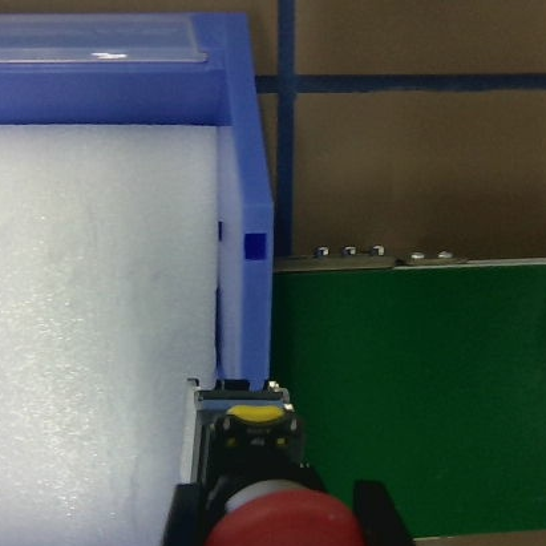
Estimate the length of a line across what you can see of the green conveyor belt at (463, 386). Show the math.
True size ≈ 14.5 cm
Edges: (460, 268), (468, 532)
Size in the image = √((468 - 460)² + (532 - 268)²) = 264 px
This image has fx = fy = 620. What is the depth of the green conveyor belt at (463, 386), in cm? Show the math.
Distance = focal length × true size / size in the image = 620 × 14.5 / 264 = 34.1 cm
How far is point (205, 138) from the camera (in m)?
0.33
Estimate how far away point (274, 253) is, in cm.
37.7
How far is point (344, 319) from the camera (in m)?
0.31
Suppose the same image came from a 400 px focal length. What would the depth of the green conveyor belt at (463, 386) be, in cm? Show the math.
Distance = focal length × true size / size in the image = 400 × 14.5 / 264 = 22.0 cm
